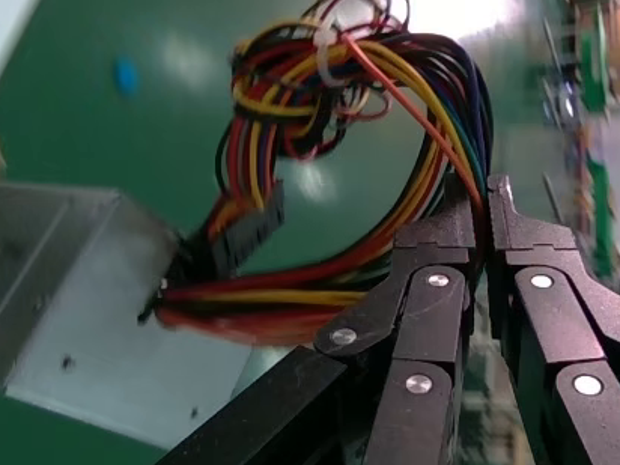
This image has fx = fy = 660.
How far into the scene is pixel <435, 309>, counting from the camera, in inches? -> about 4.3 inches
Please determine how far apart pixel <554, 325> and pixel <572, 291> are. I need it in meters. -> about 0.014 meters
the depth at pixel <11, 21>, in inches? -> about 29.4 inches
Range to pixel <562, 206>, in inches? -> about 223.1 inches
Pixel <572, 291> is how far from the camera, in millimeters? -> about 109 millimeters
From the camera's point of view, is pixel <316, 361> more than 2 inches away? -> yes
